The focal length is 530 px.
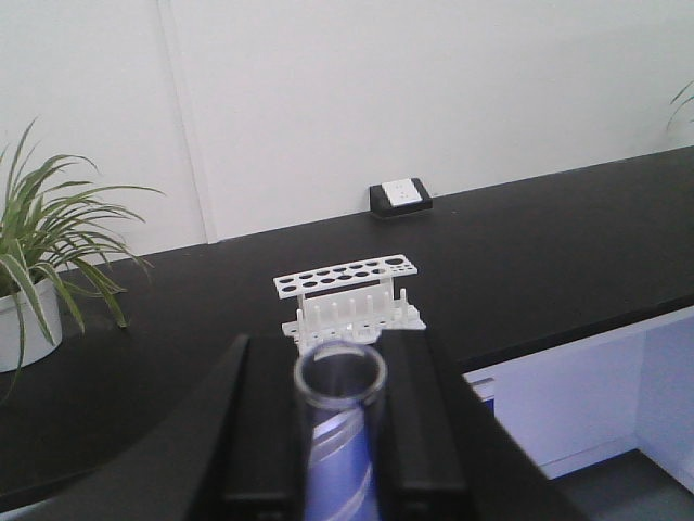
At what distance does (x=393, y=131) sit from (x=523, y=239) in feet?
1.501

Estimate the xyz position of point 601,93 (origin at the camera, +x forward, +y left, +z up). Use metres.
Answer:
(1.587, -0.783, 0.421)

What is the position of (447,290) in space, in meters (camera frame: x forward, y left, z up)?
(0.960, -0.202, -0.096)

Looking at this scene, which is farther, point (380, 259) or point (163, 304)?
point (163, 304)

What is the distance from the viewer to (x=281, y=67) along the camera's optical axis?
4.172ft

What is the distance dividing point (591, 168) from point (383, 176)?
0.667 meters

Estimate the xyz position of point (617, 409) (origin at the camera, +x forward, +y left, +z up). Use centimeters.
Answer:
(145.5, -76.2, -46.6)

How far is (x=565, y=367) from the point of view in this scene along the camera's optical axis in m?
1.336

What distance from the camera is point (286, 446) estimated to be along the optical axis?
84 millimetres

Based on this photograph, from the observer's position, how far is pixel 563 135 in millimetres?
1589

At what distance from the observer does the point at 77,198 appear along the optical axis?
87.5cm

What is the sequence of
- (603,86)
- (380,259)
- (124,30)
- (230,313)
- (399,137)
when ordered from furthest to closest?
(603,86)
(399,137)
(124,30)
(230,313)
(380,259)

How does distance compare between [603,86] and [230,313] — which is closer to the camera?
[230,313]

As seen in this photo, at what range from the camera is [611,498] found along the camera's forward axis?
143.3 cm

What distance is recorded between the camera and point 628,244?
42.05 inches

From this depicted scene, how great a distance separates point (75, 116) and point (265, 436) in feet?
4.074

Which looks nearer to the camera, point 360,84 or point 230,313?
point 230,313

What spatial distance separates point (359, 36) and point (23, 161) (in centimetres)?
81.1

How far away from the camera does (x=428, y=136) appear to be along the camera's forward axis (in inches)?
57.04

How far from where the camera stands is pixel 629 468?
4.986 ft

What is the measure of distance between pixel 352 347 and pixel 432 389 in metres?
0.016

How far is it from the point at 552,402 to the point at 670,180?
66.5 centimetres

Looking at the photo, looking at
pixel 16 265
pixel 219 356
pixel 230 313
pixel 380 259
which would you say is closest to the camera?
pixel 16 265
